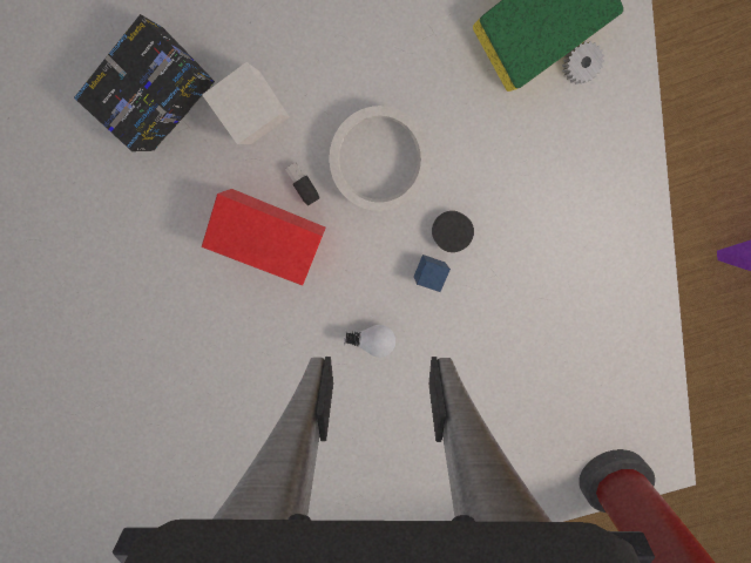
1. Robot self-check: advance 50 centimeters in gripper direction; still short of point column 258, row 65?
nope
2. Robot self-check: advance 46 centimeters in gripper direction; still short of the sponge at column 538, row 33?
nope
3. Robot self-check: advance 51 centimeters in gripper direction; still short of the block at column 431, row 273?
nope
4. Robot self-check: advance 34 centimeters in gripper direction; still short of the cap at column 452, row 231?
nope
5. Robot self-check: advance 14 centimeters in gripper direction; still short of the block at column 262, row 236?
yep
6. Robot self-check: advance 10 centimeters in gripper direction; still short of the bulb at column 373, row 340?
yep
